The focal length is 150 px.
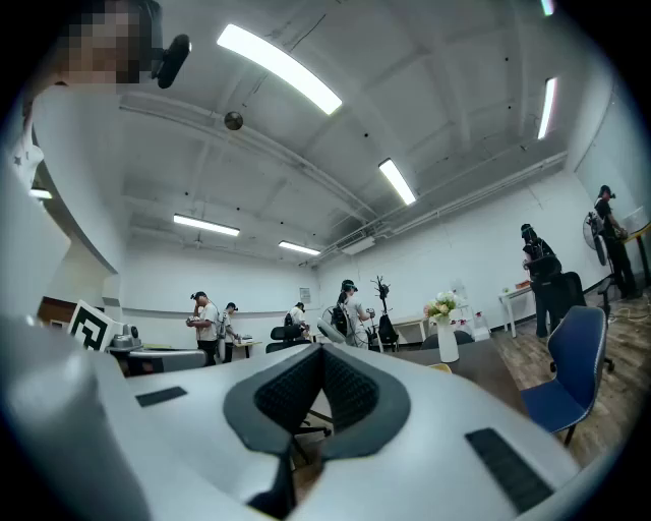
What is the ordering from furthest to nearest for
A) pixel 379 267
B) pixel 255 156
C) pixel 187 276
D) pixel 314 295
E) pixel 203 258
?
pixel 314 295, pixel 379 267, pixel 203 258, pixel 187 276, pixel 255 156

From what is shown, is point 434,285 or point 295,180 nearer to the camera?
point 295,180

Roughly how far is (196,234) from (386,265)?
468.6 cm

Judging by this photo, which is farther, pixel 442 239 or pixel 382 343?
pixel 442 239

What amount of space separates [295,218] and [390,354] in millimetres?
3305

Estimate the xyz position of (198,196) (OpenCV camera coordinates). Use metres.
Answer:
(-2.352, -1.307, 2.239)

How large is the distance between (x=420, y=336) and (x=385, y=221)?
2741 mm

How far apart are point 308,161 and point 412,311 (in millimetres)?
3768

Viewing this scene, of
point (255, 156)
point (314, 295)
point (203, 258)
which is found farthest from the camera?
point (314, 295)

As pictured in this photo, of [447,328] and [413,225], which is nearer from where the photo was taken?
[447,328]

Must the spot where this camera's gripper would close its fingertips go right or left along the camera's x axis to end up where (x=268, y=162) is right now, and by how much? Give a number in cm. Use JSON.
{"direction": "left", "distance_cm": 85.0}

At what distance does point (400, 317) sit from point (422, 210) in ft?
8.66

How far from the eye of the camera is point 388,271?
3.87 m

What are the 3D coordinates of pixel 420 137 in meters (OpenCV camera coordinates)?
(1.717, -2.332, 2.023)

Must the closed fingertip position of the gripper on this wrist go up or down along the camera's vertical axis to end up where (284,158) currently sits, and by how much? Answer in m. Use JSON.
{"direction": "up", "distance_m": 1.736}

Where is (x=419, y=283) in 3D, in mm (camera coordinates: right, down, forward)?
(2180, 378, 3226)

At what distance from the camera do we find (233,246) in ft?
11.48

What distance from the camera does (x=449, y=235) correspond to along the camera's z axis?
286.9 cm

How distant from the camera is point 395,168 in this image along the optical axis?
1.79 meters

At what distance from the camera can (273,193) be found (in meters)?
2.70

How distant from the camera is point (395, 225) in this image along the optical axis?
3642mm

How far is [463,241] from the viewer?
263.2 centimetres

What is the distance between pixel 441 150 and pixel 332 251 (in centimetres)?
372.4

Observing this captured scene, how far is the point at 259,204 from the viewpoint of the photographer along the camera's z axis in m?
2.85

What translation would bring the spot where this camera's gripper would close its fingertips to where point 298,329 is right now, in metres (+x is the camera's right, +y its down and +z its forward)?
(-0.281, 0.615, 1.467)

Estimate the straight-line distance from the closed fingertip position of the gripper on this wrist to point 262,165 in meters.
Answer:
2.71

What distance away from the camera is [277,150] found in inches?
76.22
